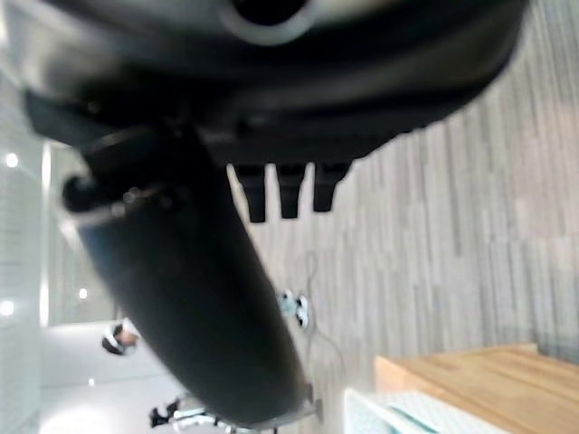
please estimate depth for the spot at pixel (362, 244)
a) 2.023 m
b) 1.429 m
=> b) 1.429 m
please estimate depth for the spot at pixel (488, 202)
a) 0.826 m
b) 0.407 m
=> a) 0.826 m
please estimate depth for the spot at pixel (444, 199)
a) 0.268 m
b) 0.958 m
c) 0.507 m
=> b) 0.958 m
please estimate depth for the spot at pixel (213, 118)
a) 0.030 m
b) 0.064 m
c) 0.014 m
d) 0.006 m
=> b) 0.064 m
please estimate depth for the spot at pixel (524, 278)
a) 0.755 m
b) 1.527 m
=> a) 0.755 m
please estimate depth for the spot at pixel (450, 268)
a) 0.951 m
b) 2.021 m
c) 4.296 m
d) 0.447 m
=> a) 0.951 m
